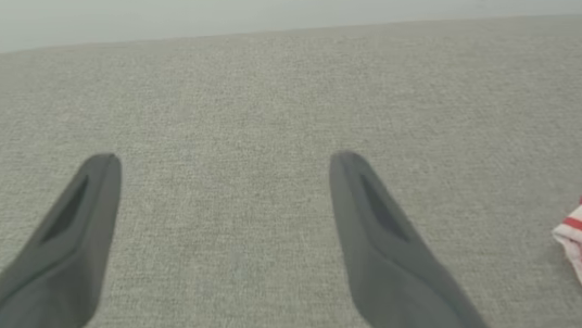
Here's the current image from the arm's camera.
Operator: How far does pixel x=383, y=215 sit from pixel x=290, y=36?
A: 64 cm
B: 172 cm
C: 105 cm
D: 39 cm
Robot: D
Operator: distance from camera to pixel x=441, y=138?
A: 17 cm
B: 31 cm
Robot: B
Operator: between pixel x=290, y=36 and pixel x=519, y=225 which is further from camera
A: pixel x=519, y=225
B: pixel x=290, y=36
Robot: B
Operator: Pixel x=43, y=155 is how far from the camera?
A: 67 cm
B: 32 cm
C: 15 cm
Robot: B
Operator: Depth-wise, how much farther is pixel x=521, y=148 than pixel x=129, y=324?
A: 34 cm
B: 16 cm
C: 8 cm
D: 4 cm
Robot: C
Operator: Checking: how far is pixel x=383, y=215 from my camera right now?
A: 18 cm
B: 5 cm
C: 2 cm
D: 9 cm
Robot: D
